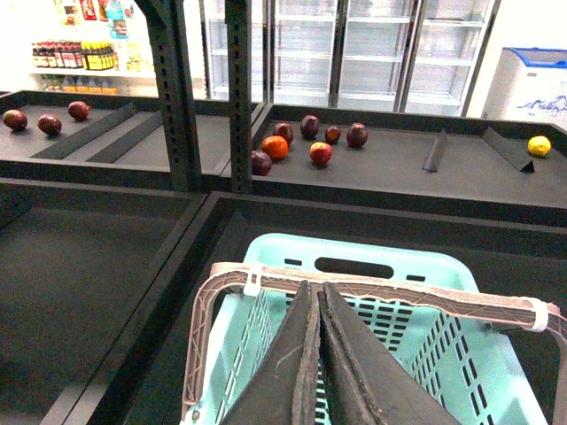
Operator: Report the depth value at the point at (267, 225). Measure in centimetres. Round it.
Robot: ~87 centimetres
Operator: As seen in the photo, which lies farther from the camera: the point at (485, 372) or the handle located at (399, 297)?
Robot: the point at (485, 372)
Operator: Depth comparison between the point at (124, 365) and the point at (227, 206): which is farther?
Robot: the point at (227, 206)
